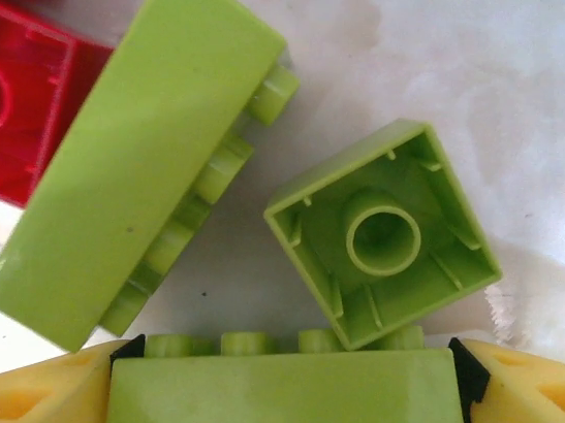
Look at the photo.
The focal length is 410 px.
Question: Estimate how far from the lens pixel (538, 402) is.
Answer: ~6.2 centimeters

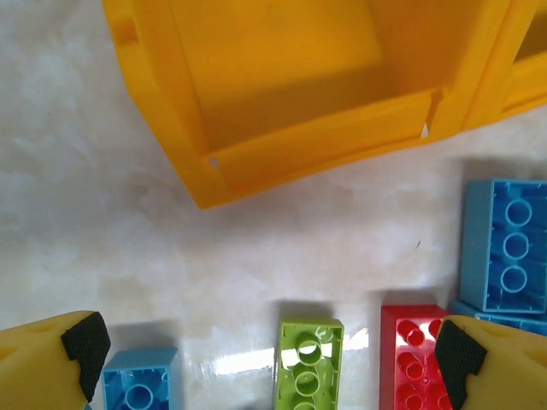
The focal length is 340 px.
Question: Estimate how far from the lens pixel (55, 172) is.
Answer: ~17.3 centimeters

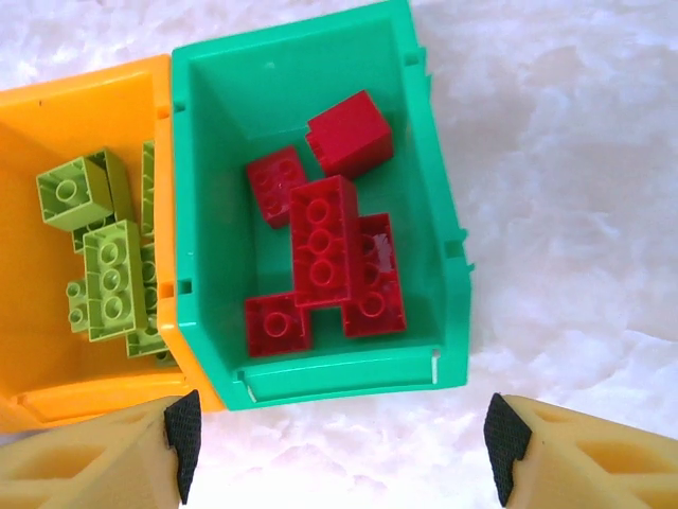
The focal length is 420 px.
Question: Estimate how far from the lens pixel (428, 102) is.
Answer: ~18.0 centimeters

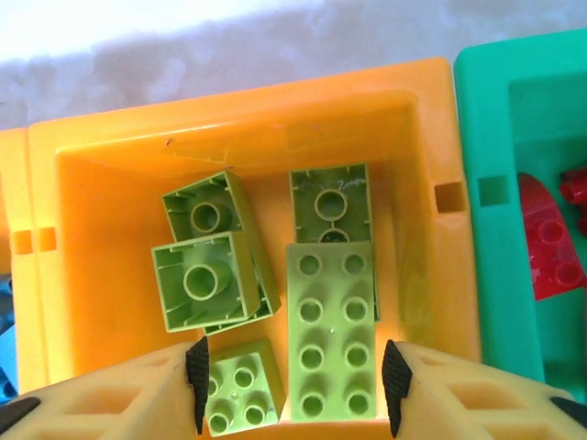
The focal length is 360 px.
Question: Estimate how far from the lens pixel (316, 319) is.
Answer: ~13.0 centimeters

